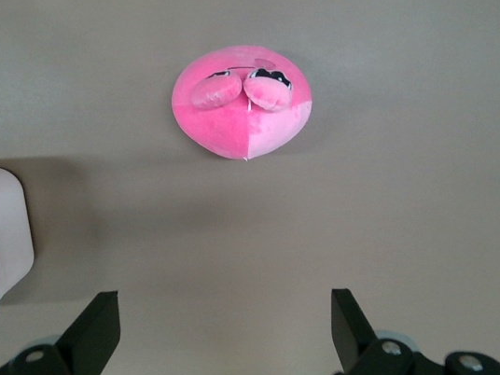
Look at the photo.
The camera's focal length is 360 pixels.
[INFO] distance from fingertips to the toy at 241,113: 11.4in
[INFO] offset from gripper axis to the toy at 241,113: 0.1in to the right / 3.5in up
